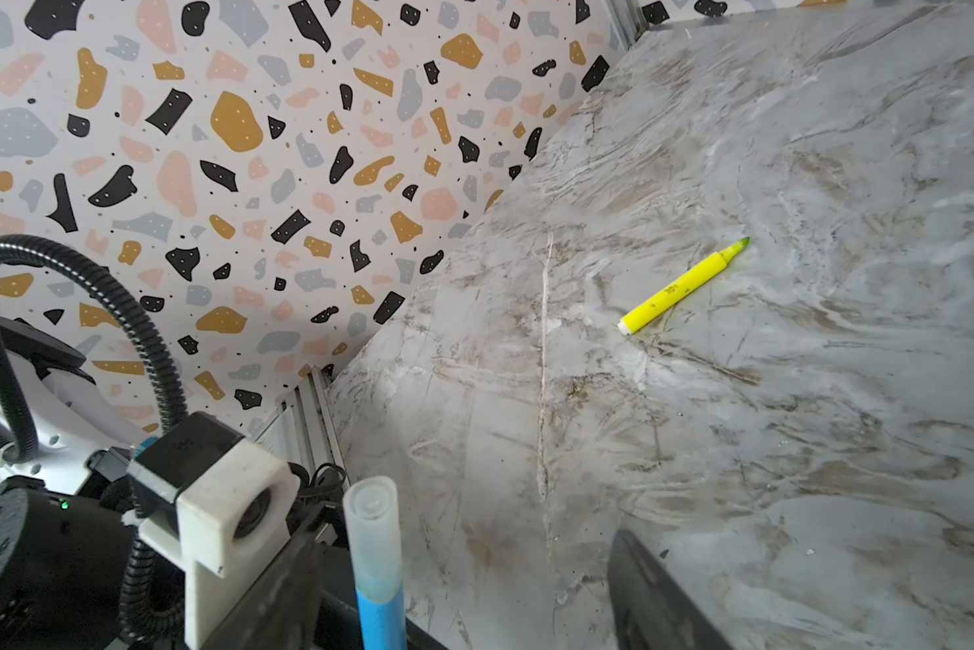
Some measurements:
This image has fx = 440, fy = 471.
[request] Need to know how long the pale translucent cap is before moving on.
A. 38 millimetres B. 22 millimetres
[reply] A
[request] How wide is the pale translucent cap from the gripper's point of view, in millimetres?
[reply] 15 millimetres
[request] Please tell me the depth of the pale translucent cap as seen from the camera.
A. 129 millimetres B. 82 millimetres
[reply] A
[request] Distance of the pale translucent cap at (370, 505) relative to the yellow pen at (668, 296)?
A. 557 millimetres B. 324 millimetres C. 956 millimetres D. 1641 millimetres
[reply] B
